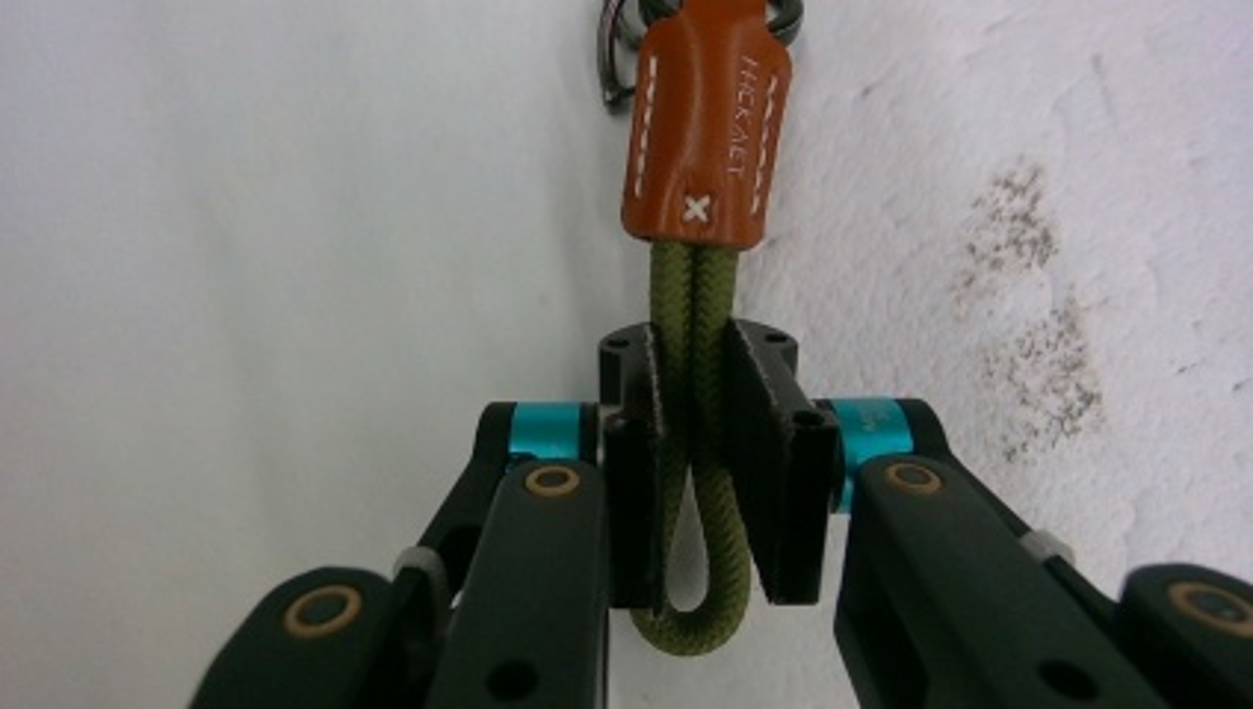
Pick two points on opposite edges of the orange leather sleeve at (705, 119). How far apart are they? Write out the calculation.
Real size: about 2.1 cm
Edges: (633, 112), (779, 128)
Apparent size = sqrt((779 - 633)^2 + (128 - 112)^2) = 147 px
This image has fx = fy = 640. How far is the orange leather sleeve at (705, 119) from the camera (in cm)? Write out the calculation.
Depth = focal length * real size / apparent size = 640 * 2.1 / 147 = 9.1 cm
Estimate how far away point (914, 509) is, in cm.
6.2
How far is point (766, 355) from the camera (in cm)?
8.3
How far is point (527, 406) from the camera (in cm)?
8.1
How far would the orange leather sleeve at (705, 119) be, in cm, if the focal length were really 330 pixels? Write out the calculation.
Depth = focal length * real size / apparent size = 330 * 2.1 / 147 = 4.7 cm
